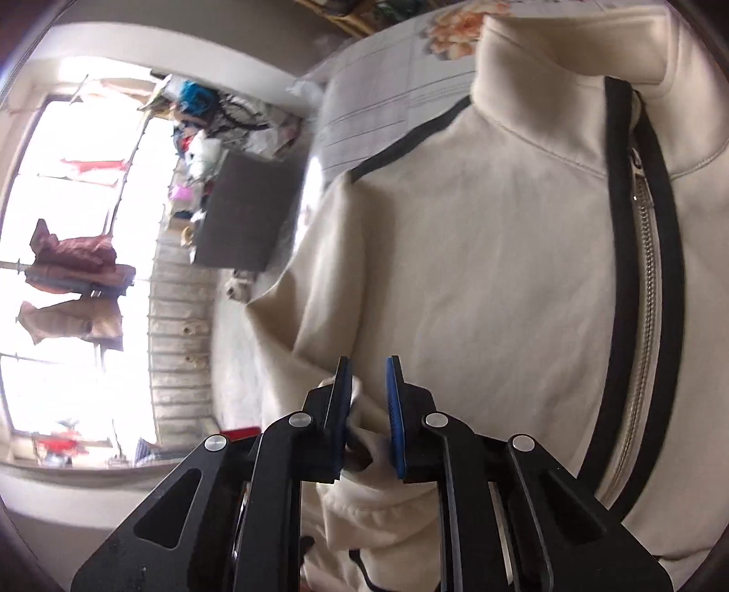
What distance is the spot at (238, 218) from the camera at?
109.6 cm.
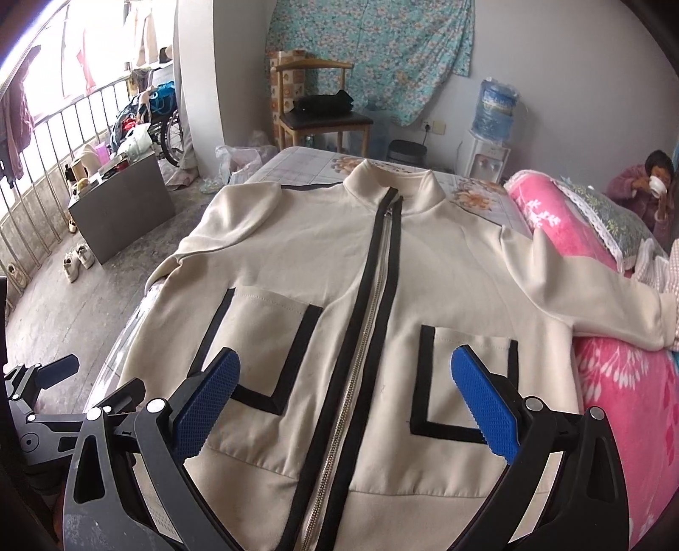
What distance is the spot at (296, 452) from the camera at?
17.3 cm.
